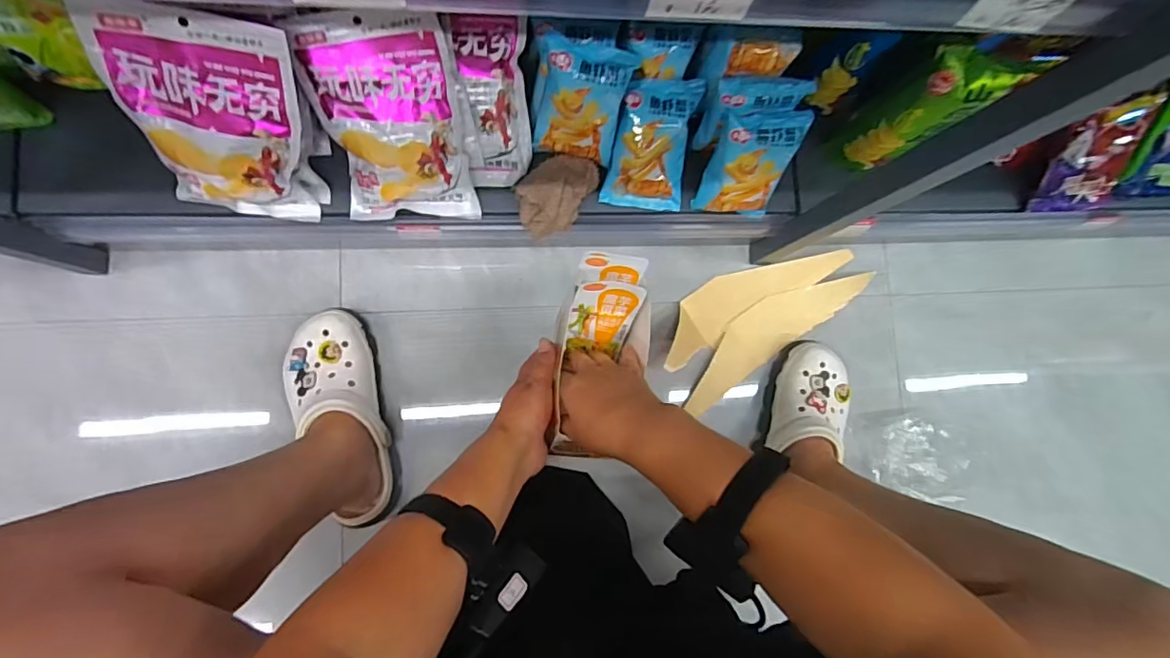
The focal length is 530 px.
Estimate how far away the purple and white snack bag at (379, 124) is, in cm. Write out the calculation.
Endpoints: (357, 10), (425, 214)
True size ≈ 22.7 cm
Size in the image = √((425 - 357)² + (214 - 10)²) = 215 px
Depth = focal length × true size / size in the image = 530 × 22.7 / 215 = 56.0 cm
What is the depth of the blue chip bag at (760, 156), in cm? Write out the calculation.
Endpoints: (692, 209), (812, 111)
True size ≈ 17.5 cm
Size in the image = √((812 - 692)² + (209 - 111)²) = 155 px
Depth = focal length × true size / size in the image = 530 × 17.5 / 155 = 59.8 cm
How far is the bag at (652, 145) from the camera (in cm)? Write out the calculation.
Endpoints: (664, 80), (638, 209)
True size ≈ 15.0 cm
Size in the image = √((664 - 638)² + (209 - 80)²) = 132 px
Depth = focal length × true size / size in the image = 530 × 15.0 / 132 = 60.2 cm
